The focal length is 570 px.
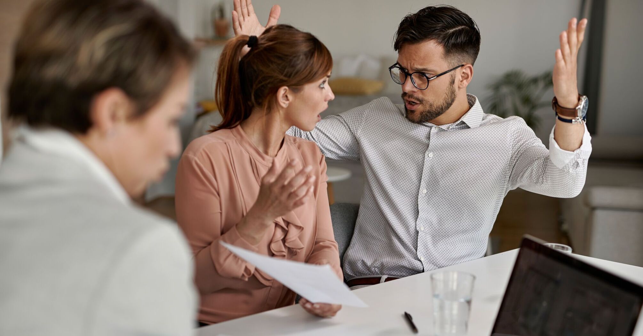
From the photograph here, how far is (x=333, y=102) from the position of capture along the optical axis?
519cm

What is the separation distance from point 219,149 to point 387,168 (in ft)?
2.18

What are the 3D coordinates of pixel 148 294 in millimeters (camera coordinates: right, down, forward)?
(-159, 116, 519)

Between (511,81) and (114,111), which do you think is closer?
(114,111)

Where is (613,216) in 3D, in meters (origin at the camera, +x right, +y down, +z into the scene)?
(1.48, 0.25, 2.86)

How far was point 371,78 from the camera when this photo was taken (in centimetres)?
563

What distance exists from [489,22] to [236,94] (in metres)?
4.63

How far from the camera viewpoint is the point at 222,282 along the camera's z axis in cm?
118

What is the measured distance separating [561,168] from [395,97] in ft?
12.0

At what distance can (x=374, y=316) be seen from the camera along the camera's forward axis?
1.04 meters

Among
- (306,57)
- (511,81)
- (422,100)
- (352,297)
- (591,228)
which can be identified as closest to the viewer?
(352,297)

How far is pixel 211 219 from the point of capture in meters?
1.20

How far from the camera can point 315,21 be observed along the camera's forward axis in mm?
5863

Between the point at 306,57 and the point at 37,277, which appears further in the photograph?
the point at 306,57

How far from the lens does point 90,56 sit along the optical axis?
0.56 metres

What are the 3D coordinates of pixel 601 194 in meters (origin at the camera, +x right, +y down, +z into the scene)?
(1.40, 0.13, 2.82)

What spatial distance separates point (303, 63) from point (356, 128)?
0.57 m

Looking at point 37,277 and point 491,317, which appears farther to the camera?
point 491,317

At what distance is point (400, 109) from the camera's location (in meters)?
1.85

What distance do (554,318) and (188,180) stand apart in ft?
2.52

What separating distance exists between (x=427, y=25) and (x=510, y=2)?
13.5ft

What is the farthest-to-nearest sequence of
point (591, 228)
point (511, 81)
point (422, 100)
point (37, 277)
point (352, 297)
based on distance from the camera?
point (511, 81)
point (591, 228)
point (422, 100)
point (352, 297)
point (37, 277)

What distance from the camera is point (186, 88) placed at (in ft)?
2.14
